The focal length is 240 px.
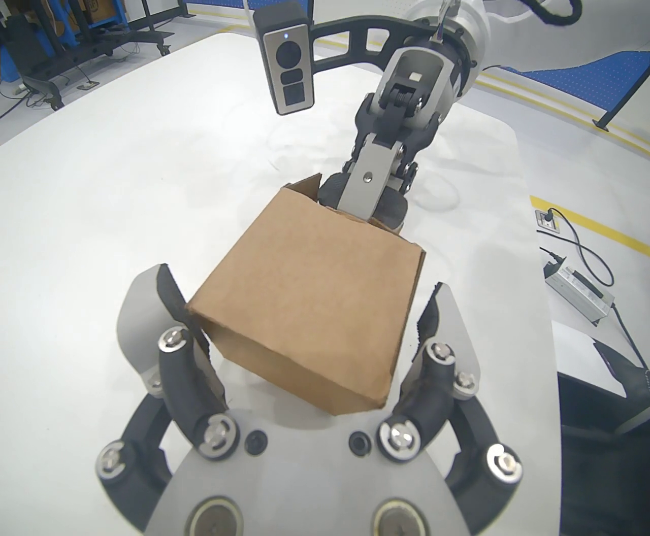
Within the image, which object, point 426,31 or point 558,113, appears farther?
point 558,113

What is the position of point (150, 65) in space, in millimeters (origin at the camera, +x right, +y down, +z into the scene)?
(-255, -329, 358)

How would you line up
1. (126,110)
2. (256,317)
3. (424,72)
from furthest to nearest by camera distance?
(126,110)
(424,72)
(256,317)

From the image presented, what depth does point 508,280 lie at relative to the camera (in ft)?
0.740

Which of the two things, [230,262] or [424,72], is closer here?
[230,262]

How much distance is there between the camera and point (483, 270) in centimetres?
22.8

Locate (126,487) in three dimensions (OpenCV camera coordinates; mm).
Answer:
(-47, 54, 56)

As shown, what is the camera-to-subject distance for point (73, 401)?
133mm

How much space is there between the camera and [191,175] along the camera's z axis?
242 millimetres

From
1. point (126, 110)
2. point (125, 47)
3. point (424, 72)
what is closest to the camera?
point (424, 72)

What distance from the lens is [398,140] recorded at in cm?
14.2

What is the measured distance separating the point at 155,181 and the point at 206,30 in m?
3.238

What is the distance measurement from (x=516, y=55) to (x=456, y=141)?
0.569 ft

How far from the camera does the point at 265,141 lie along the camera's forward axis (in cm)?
28.8

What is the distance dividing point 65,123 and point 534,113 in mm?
3065

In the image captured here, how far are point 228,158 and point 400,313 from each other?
248 millimetres

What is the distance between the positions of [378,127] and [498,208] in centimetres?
23.1

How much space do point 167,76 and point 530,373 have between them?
1.842 ft

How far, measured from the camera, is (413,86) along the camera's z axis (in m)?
0.129

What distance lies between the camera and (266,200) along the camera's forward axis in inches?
9.34

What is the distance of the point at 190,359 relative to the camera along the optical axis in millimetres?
76

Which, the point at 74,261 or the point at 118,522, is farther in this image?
the point at 74,261

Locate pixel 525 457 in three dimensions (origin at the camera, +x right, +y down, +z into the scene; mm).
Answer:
(144, 124, 147)
